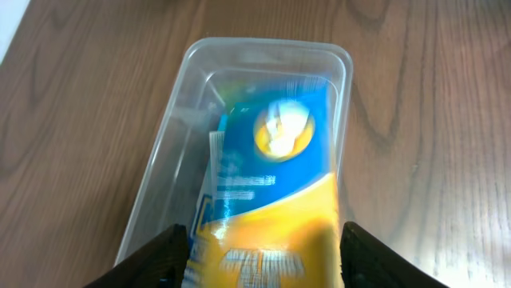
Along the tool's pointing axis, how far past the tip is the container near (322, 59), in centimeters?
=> Roughly 23.8 centimeters.
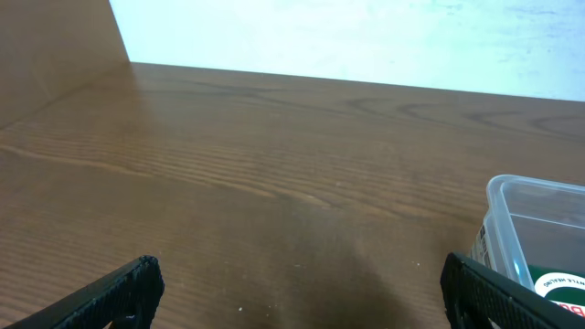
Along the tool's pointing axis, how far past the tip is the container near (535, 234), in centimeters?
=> Roughly 11.7 centimeters.
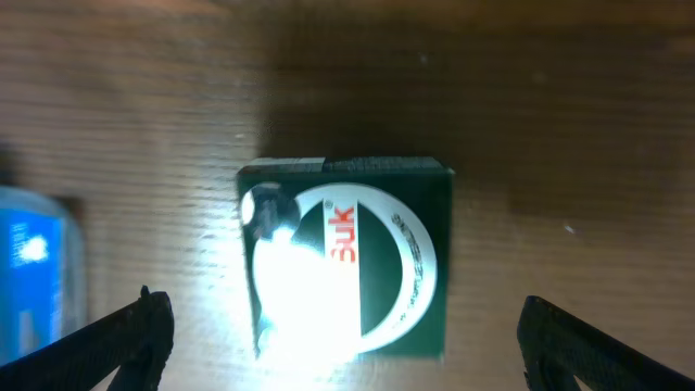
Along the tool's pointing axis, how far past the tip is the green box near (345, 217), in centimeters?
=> Roughly 1.4 centimeters.
